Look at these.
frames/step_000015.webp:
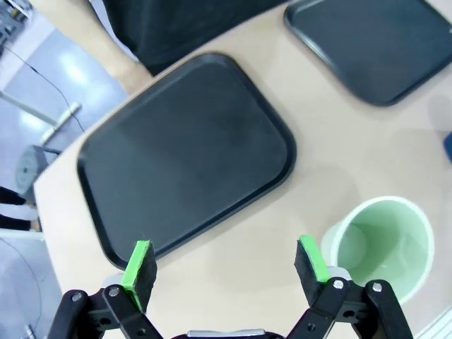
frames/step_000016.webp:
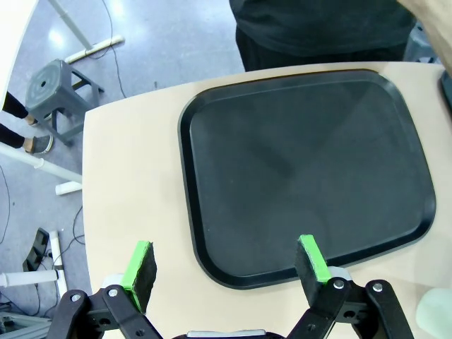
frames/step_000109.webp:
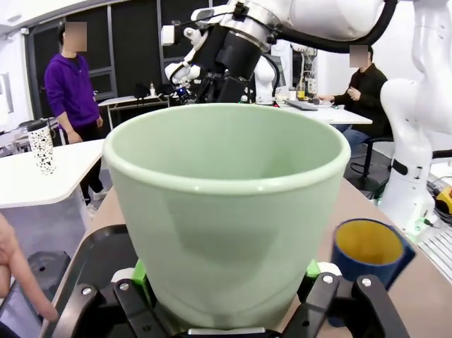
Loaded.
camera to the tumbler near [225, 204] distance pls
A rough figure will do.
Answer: 2 in.
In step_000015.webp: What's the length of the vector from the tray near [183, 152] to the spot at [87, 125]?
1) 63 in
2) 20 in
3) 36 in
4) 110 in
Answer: 1
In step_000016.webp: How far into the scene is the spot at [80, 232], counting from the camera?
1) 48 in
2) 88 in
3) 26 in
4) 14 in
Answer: 1
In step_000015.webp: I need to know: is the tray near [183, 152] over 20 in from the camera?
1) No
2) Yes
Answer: 1
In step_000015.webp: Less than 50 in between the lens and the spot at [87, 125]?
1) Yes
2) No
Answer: 2
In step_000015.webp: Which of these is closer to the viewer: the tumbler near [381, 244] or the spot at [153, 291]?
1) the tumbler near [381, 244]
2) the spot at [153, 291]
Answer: 1
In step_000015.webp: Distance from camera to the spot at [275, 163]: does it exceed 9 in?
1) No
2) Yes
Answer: 2
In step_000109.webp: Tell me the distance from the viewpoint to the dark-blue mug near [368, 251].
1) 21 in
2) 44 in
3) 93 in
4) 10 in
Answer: 4
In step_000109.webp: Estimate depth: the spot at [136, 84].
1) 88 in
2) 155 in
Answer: 2
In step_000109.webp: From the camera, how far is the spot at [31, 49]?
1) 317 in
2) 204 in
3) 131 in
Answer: 3
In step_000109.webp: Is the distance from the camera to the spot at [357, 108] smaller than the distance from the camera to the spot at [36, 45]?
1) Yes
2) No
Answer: 1
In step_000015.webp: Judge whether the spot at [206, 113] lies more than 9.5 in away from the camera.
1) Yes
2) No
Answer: 1
